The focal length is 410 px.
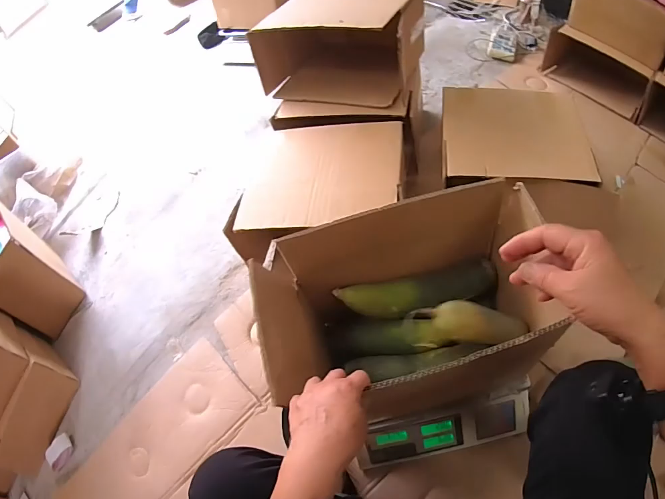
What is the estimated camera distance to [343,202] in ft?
2.559

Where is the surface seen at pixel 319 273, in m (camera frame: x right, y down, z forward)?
(-0.020, 0.037, 0.628)

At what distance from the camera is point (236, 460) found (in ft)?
1.179

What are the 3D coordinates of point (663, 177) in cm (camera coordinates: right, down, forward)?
(94.9, -25.0, 91.3)

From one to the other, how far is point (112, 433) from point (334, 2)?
46.97 inches

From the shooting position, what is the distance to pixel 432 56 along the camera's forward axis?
55.17 inches

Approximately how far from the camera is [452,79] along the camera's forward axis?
128.8 centimetres

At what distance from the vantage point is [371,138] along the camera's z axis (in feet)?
2.958

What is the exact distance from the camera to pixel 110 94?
1.831m

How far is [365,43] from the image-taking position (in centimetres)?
98.0

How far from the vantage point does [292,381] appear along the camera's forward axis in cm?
45.3

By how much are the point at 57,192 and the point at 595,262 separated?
6.002 ft

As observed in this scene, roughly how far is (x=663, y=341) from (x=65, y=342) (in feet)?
4.720

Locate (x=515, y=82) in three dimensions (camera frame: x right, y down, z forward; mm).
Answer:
(595, -585, 1222)

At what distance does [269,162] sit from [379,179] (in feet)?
1.597

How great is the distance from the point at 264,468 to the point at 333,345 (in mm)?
338

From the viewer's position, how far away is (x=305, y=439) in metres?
0.341
